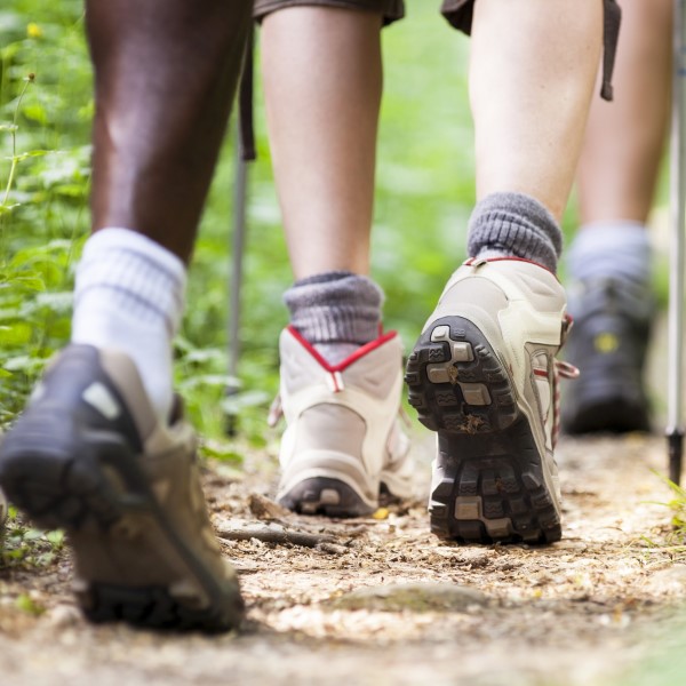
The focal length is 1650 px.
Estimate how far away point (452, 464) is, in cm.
132.3
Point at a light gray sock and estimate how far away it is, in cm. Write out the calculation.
Location: (335, 312)
Opposite edges: (284, 301), (380, 321)
Span in the image = √((380 - 284)² + (321 - 301)²) = 98 px
Real span ≈ 9.1 cm
Depth = focal length · real span / span in the image = 1650 · 9.1 / 98 = 153.2 cm
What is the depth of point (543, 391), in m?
1.327
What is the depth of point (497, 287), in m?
1.293
